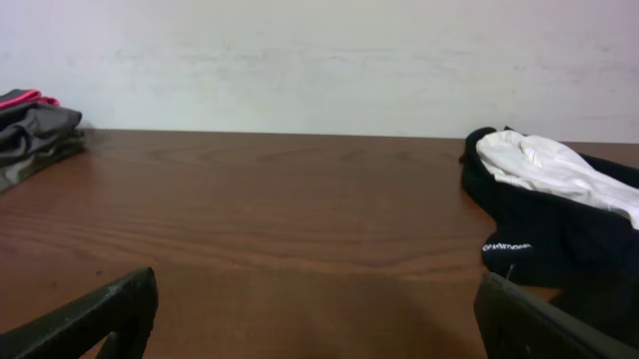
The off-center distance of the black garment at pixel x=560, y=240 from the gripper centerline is two hundred forty-six millimetres to the right.
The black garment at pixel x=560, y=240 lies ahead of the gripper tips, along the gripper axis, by two hundred millimetres.
